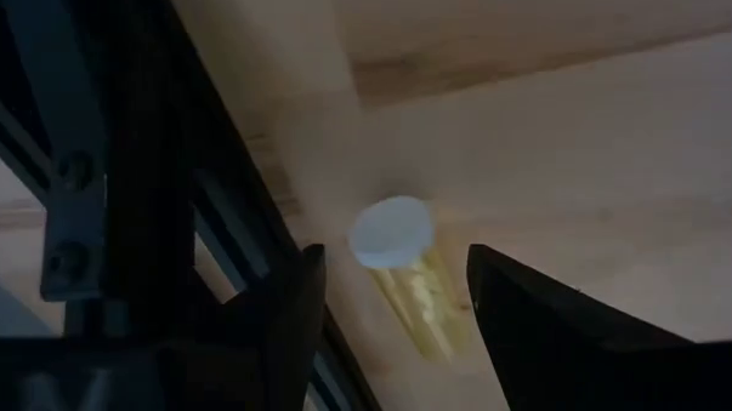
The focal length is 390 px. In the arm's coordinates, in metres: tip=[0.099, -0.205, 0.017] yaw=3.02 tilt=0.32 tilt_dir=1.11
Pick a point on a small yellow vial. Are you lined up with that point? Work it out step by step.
Small yellow vial: pixel (392, 230)
Spot straight below the gripper: (403, 201)
Gap right in the picture ≈ -0.003 m
Gap up in the picture ≈ -0.007 m
Picture right, in the arm's axes = (cos(yaw), sin(yaw)) = (cos(3.02), sin(3.02)) = (-0.993, 0.121)
Picture up, in the arm's axes = (-sin(yaw), cos(yaw)) = (-0.121, -0.993)
Move = gap right × picture right + gap up × picture up = -0.003 × (-0.993, 0.121) + (-0.007) × (-0.121, -0.993) = (0.004, 0.007) m
New position = tip + move = (0.099, -0.205) + (0.004, 0.007) = (0.103, -0.198) m
Distance to move = √(0.004² + 0.007²) = 0.008 m
Lined up (within 0.02 m)? 0.008 < 0.02, so yes
